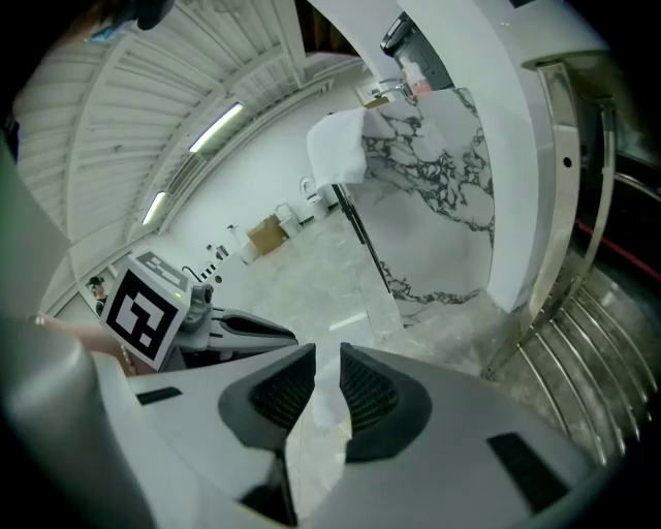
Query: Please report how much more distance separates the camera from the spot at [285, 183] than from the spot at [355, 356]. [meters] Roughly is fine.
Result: My estimate is 3.2 metres.
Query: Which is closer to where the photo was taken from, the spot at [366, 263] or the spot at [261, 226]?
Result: The spot at [366, 263] is the nearer one.
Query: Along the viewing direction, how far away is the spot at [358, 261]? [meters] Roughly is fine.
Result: I'd say 1.3 metres.
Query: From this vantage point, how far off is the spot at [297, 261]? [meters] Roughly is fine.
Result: Close to 2.1 metres.
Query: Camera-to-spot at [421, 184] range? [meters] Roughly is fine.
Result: That's 0.3 metres.
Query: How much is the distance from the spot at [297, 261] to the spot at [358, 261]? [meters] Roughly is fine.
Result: Looks like 1.0 metres.
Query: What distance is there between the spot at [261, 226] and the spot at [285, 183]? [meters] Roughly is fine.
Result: Approximately 1.1 metres.
